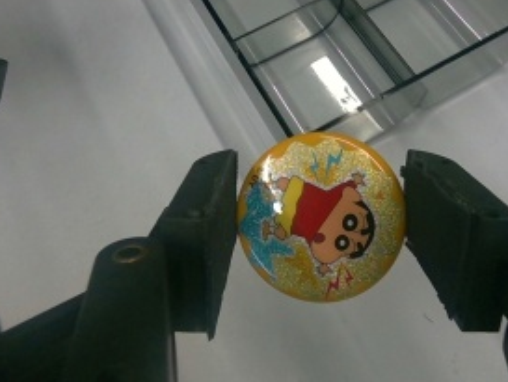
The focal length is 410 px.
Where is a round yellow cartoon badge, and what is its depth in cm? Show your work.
Location: (320, 202)
Endpoints: (320, 133), (320, 300)
Size in the image = 300 - 133 = 167 px
Real size ≈ 3.7 cm
Distance = focal length × real size / size in the image = 410 × 3.7 / 167 = 9.1 cm
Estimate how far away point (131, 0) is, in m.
0.211
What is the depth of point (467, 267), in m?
0.072
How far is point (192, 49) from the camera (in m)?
0.198
